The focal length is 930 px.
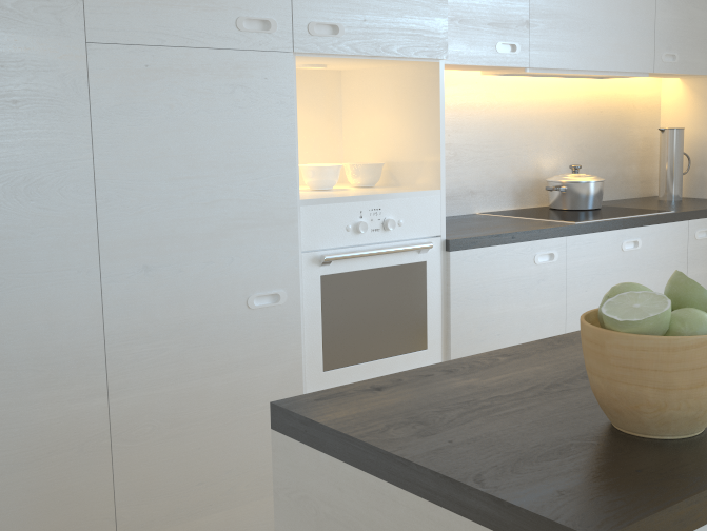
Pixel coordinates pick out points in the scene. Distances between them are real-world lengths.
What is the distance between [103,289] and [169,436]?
1.50 ft

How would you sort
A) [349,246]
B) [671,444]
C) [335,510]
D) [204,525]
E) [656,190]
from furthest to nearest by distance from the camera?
[656,190], [349,246], [204,525], [335,510], [671,444]

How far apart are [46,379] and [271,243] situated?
28.2 inches

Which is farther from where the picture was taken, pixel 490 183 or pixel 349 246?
pixel 490 183

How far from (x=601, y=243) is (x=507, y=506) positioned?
2.79m

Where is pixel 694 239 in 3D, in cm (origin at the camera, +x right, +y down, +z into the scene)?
(150, -11, 401)

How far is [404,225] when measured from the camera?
10.00 feet

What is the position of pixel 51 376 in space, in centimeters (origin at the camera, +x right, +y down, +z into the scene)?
(-75, 28, 240)

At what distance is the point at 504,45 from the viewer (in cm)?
349

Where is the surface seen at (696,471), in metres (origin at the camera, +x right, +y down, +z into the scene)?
(0.39, 0.23, 1.04)

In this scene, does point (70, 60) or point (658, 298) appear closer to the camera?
point (658, 298)

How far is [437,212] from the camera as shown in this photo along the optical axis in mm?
3127

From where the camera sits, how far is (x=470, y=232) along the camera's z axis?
335cm

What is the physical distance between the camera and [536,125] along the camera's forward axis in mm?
4180

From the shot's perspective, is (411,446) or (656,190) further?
(656,190)

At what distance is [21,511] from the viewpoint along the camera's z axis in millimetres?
2395

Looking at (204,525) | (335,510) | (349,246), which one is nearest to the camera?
(335,510)

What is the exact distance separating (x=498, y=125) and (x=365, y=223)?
134cm

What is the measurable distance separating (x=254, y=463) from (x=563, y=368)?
59.0 inches

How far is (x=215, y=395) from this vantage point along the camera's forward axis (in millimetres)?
2681

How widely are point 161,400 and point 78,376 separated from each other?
0.80 feet

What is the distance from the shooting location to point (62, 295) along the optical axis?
2396 millimetres

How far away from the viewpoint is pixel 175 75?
8.22 ft
